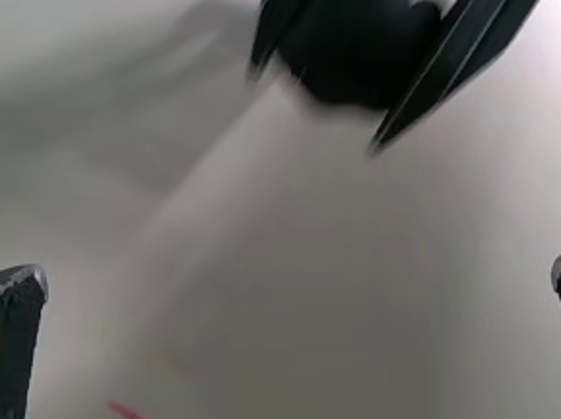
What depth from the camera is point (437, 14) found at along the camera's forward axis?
0.615ft

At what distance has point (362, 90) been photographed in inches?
7.45

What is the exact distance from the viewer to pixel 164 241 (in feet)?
0.777

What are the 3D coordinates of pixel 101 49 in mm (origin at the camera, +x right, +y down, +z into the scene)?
(-71, -63, 299)

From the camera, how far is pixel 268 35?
0.191 metres

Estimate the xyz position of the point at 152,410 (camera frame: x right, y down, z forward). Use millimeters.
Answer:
(-33, 51, 194)

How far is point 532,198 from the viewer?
30.6 centimetres

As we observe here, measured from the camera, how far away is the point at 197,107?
28.8 centimetres

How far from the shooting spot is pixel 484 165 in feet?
1.030

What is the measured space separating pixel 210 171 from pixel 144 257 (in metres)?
0.047

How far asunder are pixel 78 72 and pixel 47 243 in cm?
8.7

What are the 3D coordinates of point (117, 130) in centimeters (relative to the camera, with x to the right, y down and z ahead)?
(-5.8, -2.8, 26.8)

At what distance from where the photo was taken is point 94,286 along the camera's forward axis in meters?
0.219

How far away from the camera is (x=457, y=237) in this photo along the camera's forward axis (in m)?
0.275
